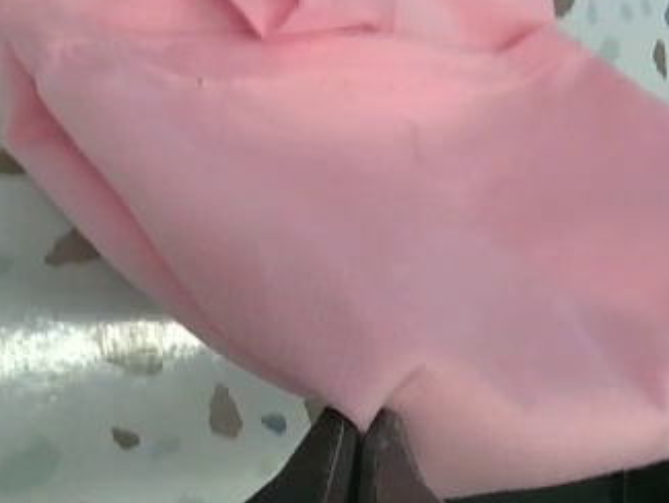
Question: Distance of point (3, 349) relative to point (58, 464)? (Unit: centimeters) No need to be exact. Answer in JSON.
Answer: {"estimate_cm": 4}

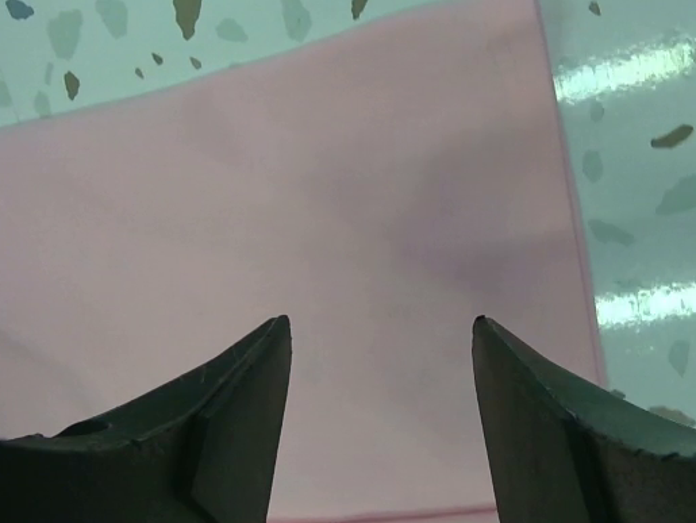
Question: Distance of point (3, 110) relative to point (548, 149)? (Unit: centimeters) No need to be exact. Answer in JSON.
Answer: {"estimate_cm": 26}

